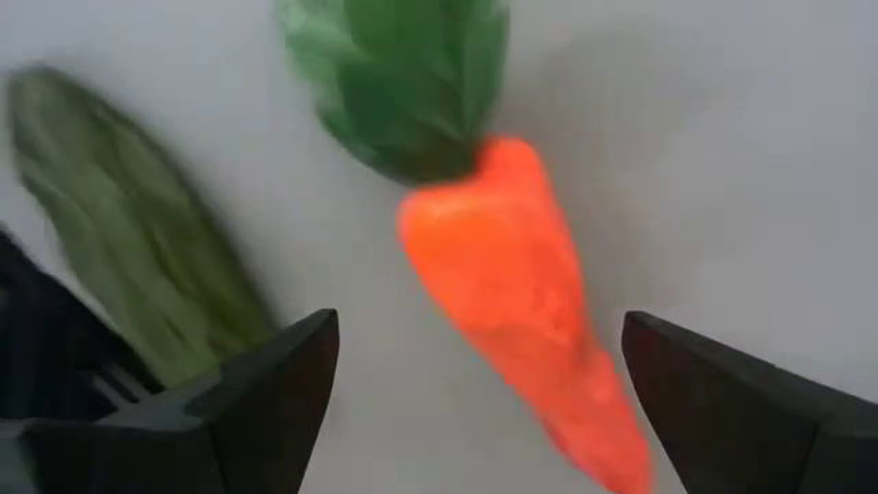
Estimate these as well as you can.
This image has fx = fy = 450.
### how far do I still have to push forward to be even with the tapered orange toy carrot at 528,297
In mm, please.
6 mm

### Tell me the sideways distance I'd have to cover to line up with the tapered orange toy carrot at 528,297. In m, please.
0.012 m right

